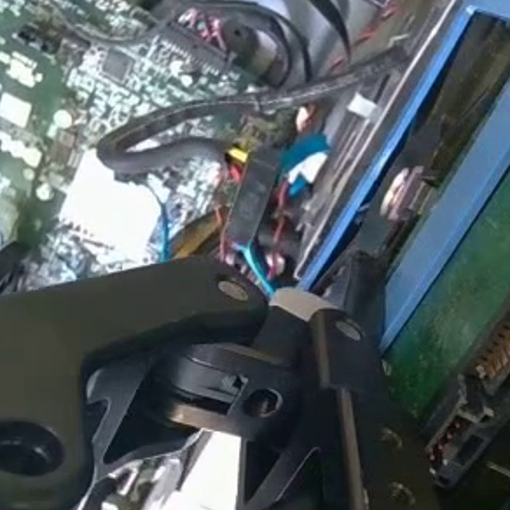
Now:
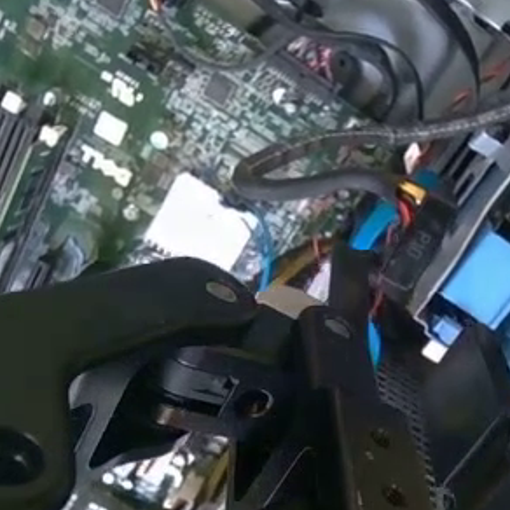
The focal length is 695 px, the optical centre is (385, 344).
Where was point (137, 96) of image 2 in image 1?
[36, 76]
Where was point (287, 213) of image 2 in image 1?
[198, 184]
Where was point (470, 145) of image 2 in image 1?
[349, 107]
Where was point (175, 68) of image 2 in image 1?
[70, 46]
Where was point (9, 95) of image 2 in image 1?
out of view
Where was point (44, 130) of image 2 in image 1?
out of view
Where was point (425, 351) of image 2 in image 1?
hidden
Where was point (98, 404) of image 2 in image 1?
on the gripper
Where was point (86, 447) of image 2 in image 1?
on the gripper
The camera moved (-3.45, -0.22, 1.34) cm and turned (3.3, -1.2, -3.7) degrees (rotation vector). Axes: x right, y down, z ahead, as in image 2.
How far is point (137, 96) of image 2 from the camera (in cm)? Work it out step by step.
Same point in image 1: (36, 76)
Lens distortion: small
With the camera's turn undone = (36, 76) rotated by (-3.3, 1.2, 3.7) degrees = (77, 103)
Parallax in x = 77 − 137 = -60 px
Pixels from centre = 77 − 385 = -308 px
Depth = (focal length × move right − pixels from centre × move ahead) ÷ parallax = (695 × (-3.45) − (-308) × 1.34) ÷ (-60) = (-2397.75 − (-412.72)) ÷ (-60) = -1985.03 ÷ (-60) = 33.1 cm
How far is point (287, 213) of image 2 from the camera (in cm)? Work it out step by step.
Same point in image 1: (198, 184)
Lens distortion: small
With the camera's turn undone = (198, 184) rotated by (-3.3, 1.2, 3.7) degrees = (225, 215)
Parallax in x = 225 − 287 = -62 px
Pixels from centre = 225 − 385 = -160 px
Depth = (focal length × move right − pixels from centre × move ahead) ÷ parallax = (695 × (-3.45) − (-160) × 1.34) ÷ (-62) = (-2397.75 − (-214.4)) ÷ (-62) = -2183.35 ÷ (-62) = 35.2 cm
